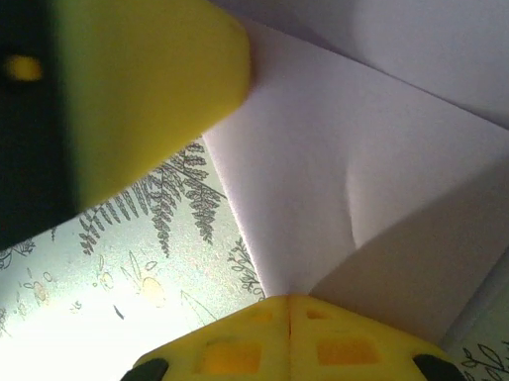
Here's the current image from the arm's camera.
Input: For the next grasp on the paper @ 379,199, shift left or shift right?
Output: Pretty sure it's right.
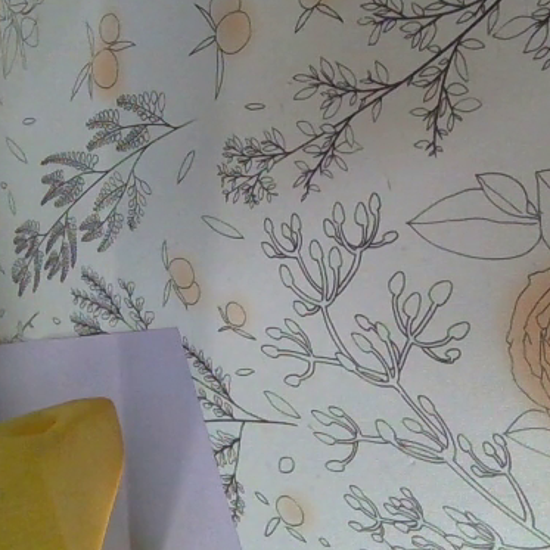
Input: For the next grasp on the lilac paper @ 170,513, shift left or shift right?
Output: Pretty sure it's left.
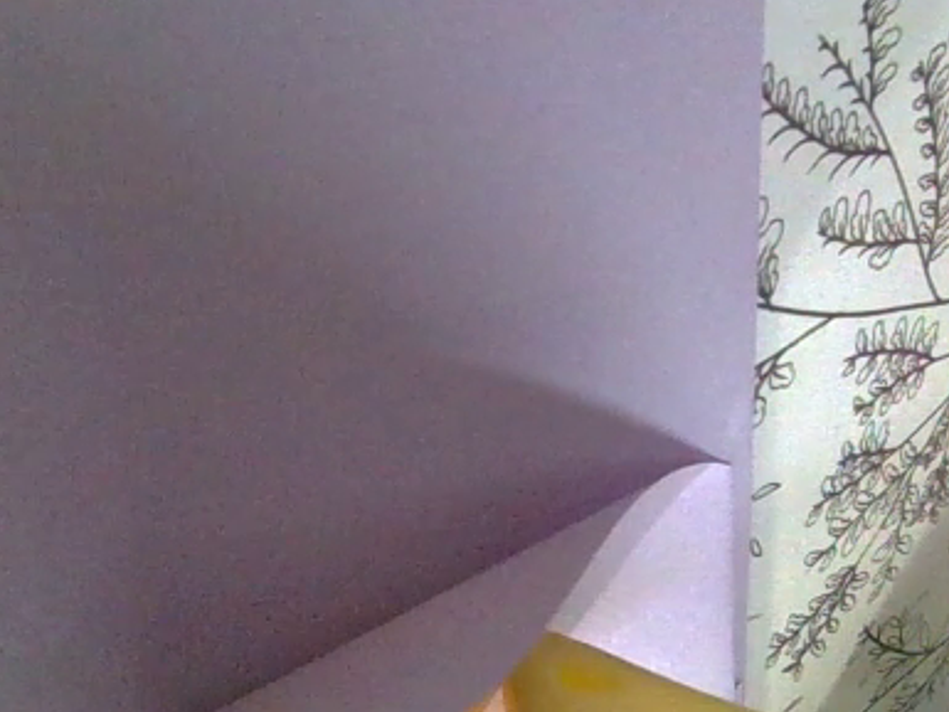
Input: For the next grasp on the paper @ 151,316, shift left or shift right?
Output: Pretty sure it's left.
